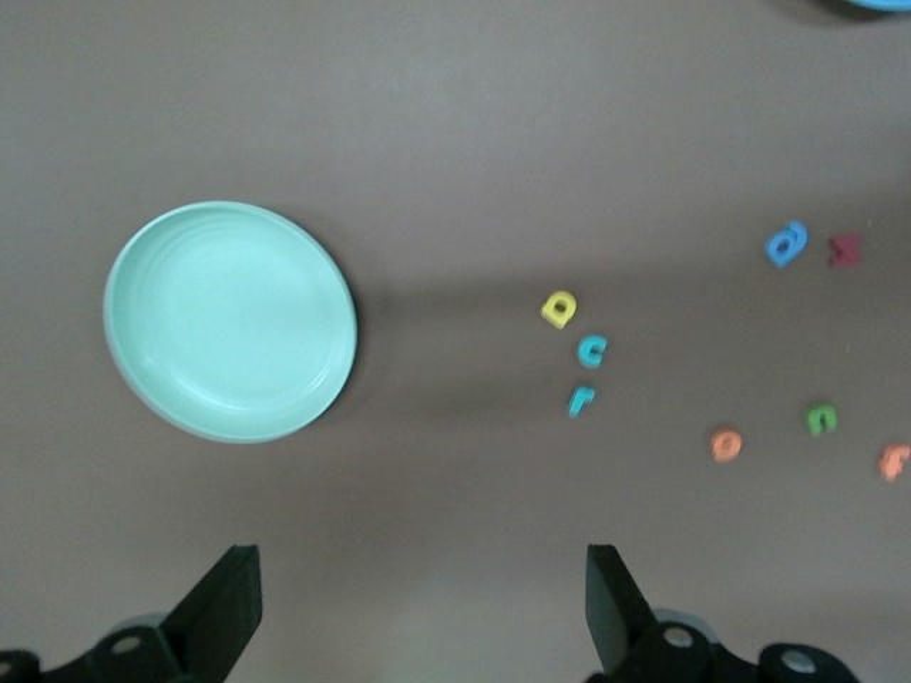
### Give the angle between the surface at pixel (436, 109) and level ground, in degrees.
0°

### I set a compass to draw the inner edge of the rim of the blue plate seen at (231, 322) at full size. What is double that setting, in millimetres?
189 mm

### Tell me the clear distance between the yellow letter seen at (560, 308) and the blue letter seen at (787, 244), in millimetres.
161 mm

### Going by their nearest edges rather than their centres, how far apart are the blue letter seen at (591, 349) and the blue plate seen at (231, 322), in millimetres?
185 mm

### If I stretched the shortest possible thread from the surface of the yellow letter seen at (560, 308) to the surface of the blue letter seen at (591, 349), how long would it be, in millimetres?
21 mm

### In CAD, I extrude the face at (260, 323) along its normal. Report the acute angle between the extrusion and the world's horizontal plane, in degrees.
89°

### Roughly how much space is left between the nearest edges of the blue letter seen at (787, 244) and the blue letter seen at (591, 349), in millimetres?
147 mm

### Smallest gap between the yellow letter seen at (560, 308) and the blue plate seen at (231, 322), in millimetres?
153 mm

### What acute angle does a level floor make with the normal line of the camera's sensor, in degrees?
74°

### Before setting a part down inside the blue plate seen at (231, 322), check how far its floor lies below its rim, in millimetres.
20 mm

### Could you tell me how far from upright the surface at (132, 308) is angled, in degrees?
58°

